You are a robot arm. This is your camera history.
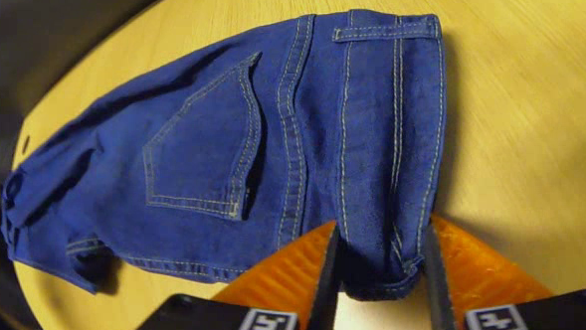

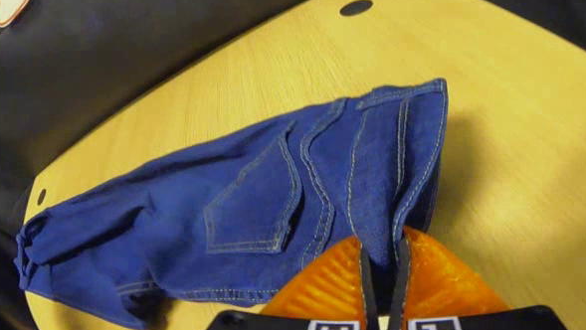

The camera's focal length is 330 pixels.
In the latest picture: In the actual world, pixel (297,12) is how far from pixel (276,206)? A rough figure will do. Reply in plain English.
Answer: The real-world distance between pixel (297,12) and pixel (276,206) is approximately 39 cm.
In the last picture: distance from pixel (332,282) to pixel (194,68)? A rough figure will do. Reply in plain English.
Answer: The segment joining pixel (332,282) and pixel (194,68) has a length of 50 cm.
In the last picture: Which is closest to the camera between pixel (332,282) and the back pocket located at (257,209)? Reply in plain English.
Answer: Between pixel (332,282) and the back pocket located at (257,209), the lens is nearest to pixel (332,282).
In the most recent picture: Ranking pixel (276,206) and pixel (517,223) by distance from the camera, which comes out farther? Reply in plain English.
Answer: Of pixel (276,206) and pixel (517,223), the more remote from the camera is pixel (276,206).
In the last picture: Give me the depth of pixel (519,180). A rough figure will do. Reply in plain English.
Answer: Along the camera's viewing axis, pixel (519,180) is 16 cm out.
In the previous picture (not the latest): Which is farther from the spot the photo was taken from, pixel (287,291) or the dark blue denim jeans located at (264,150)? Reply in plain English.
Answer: Of pixel (287,291) and the dark blue denim jeans located at (264,150), the one sitting further away is the dark blue denim jeans located at (264,150).
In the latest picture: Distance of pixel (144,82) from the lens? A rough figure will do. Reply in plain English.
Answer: In camera coordinates, pixel (144,82) has a depth of 56 cm.
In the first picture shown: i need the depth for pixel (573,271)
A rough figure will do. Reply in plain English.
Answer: Pixel (573,271) appears at a camera distance of 9 cm.
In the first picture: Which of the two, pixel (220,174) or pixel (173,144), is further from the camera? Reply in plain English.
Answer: Seen from the camera, of pixel (220,174) and pixel (173,144) the further one is pixel (173,144).
